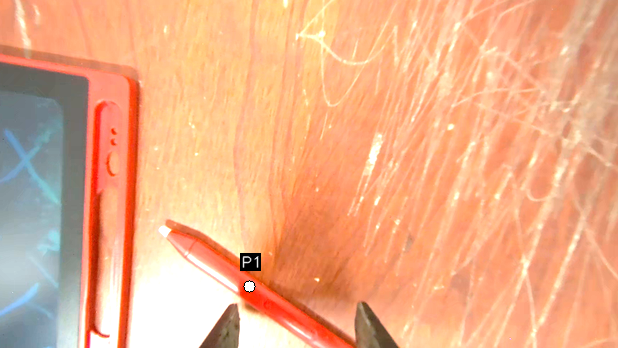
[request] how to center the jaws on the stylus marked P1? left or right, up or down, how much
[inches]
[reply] 0.9 to the left, 0.4 up
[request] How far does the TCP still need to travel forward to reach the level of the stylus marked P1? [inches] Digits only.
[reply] 0.3
